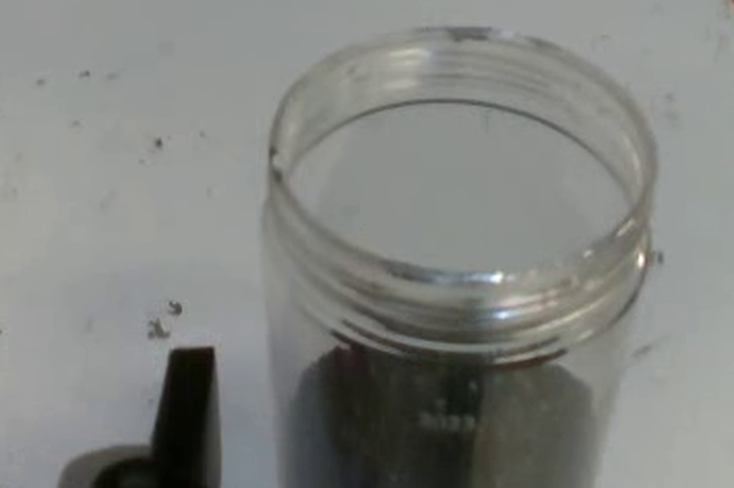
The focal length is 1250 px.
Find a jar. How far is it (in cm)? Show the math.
Position in the image: (455, 230)
Edges: (267, 293), (628, 322)
Size in pixels = √((628 - 267)² + (322 - 293)²) = 362 px
Physical size ≈ 5.9 cm
Depth = focal length × physical size / size in pixels = 1250 × 5.9 / 362 = 20.4 cm
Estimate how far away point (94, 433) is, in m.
0.377
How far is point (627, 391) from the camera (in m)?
0.378
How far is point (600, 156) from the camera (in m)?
0.206
